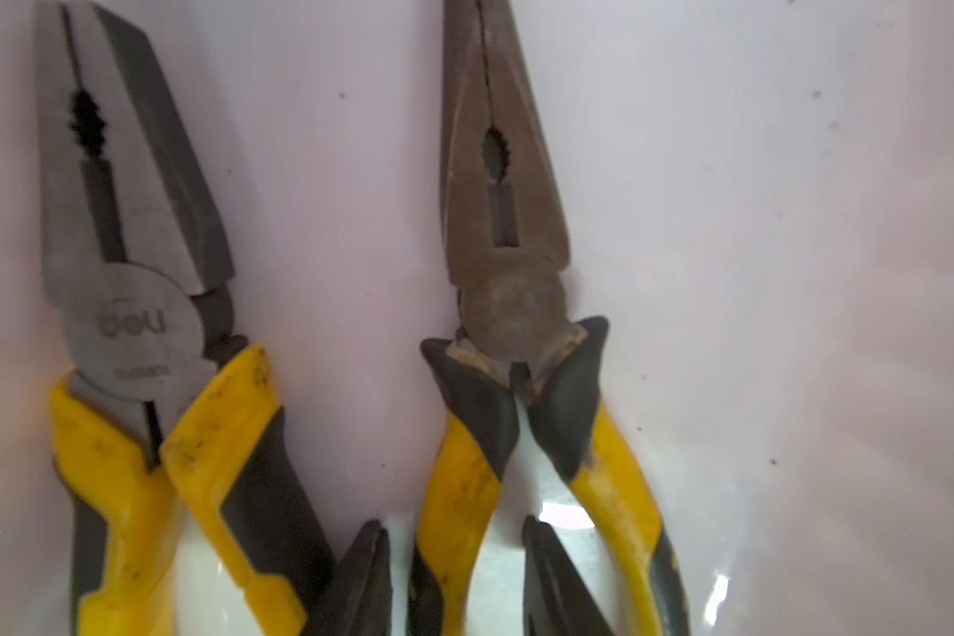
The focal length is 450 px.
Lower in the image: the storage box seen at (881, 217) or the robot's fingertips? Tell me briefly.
The robot's fingertips are lower in the image.
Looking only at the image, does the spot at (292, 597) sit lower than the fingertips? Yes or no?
Yes.
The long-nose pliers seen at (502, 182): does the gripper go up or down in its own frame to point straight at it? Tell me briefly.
Move the gripper up.
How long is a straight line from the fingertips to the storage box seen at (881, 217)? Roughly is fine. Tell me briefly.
Around 101 millimeters to the storage box seen at (881, 217).
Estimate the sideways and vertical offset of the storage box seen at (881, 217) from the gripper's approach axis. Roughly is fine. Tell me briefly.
Shift 79 millimeters to the right and 60 millimeters up.
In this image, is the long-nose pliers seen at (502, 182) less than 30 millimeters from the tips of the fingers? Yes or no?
No.
